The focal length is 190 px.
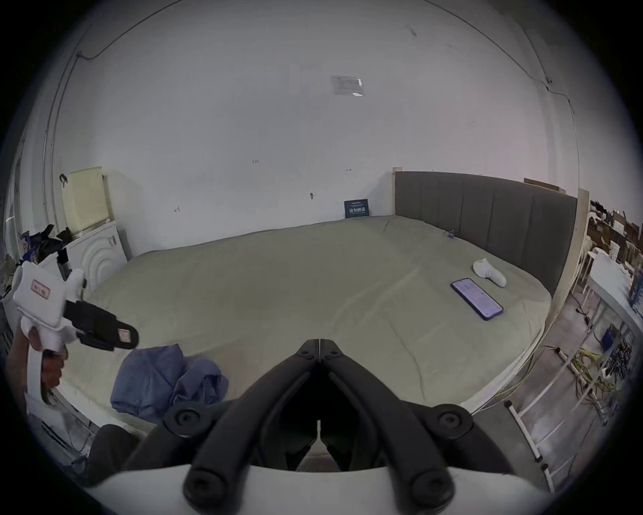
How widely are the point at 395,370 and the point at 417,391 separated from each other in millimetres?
55

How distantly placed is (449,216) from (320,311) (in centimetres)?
71.9

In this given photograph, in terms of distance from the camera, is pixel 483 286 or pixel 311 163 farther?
pixel 311 163

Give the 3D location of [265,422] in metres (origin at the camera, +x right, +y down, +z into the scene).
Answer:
(-0.018, 0.052, 0.044)

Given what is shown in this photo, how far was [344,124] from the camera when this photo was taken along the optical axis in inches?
42.00

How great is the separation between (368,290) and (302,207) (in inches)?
35.31

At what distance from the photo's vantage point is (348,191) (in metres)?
1.25

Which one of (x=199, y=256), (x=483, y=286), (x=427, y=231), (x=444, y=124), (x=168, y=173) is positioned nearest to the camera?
(x=483, y=286)

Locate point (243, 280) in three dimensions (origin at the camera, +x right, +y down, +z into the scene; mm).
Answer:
(-262, 76, 603)

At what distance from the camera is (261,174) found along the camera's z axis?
1114 mm

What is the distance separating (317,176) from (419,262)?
34.91 inches

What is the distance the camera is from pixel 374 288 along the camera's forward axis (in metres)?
0.50

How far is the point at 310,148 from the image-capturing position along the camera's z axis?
3.617ft

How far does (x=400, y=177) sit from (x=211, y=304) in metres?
1.26

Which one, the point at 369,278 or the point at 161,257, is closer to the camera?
the point at 369,278

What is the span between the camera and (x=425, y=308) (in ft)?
1.31

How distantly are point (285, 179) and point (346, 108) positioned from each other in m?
0.65

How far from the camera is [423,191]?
898 millimetres

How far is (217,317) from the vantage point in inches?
17.04

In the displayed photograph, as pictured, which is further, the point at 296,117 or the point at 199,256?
the point at 296,117

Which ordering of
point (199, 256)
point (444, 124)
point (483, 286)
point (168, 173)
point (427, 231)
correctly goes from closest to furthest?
point (483, 286) → point (427, 231) → point (199, 256) → point (168, 173) → point (444, 124)

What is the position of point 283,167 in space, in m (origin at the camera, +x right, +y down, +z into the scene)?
(-0.243, -0.582, 1.124)

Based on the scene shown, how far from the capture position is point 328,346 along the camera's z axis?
0.10m
